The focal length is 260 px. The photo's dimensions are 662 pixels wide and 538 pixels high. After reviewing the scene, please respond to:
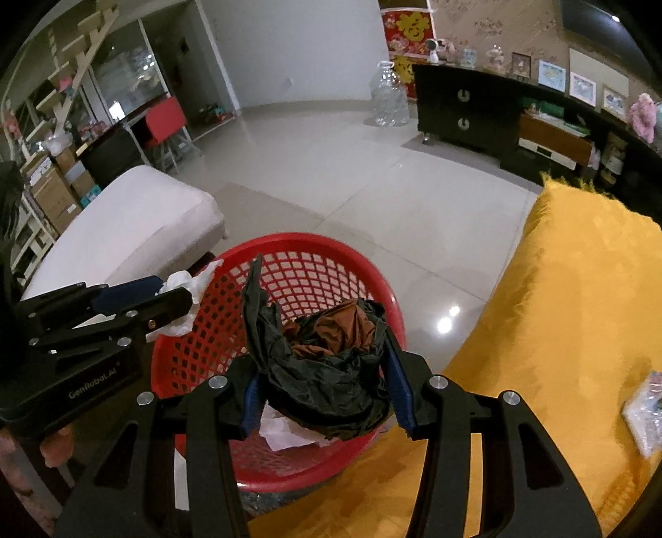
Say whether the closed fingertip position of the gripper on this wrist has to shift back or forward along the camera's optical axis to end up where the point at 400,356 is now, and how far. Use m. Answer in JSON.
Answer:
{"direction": "back", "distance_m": 0.038}

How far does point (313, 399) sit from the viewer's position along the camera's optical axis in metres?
0.083

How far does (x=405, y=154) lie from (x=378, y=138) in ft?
0.907

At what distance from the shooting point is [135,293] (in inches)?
5.54

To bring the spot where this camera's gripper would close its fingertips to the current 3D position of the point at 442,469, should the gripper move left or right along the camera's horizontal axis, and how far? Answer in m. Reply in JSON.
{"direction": "right", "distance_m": 0.025}

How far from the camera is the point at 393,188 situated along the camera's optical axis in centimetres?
92.6

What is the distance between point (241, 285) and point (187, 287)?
107 mm

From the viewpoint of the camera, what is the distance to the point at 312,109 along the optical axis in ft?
6.484

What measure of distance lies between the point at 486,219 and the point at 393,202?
340 millimetres

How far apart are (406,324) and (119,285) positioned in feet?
1.846

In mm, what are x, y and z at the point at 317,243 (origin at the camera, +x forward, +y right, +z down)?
(213, -9, -24)

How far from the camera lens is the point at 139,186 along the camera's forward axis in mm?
468

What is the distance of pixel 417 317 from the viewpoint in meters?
0.581

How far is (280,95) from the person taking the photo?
217.2cm

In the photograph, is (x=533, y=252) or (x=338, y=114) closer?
(x=533, y=252)

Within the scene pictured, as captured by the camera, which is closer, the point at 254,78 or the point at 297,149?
the point at 297,149

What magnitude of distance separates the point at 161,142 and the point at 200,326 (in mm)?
2102

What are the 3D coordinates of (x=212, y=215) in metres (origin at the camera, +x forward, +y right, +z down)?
(0.341, -0.172, -0.083)

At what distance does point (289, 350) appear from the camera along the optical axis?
3.62 inches

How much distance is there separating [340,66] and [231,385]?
2.158 m

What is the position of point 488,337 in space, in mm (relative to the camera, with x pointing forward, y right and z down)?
(167, 124, 51)

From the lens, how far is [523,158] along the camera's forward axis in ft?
2.549

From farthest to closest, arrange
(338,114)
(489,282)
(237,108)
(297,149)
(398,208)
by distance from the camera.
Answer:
(237,108)
(338,114)
(297,149)
(398,208)
(489,282)

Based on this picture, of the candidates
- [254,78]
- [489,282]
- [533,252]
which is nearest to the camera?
[533,252]

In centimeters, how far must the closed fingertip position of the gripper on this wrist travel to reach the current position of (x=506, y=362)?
11.6

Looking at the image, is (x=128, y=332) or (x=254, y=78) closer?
(x=128, y=332)

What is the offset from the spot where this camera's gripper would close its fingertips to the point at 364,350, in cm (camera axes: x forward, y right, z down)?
(-3.0, 1.3, -0.5)
